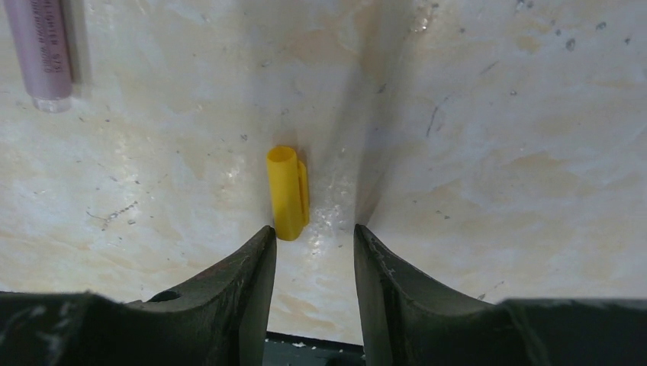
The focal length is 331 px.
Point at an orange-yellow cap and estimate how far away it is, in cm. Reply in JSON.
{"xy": [287, 193], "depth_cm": 12.5}
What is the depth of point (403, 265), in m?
0.098
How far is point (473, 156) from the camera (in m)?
0.121
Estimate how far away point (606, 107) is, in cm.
10.6
